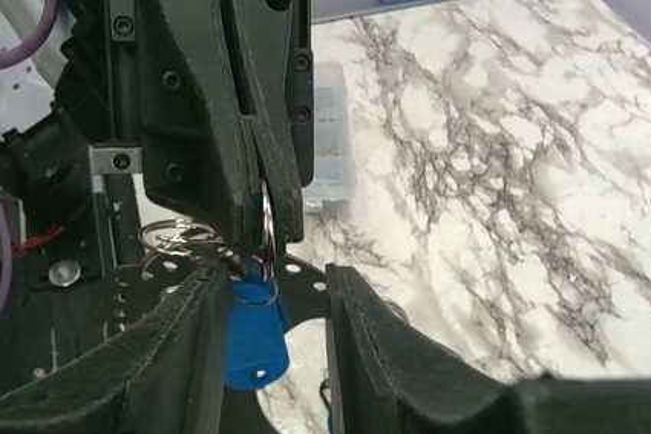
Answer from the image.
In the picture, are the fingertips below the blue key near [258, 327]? no
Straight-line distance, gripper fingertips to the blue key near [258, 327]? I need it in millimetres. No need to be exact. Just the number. 23
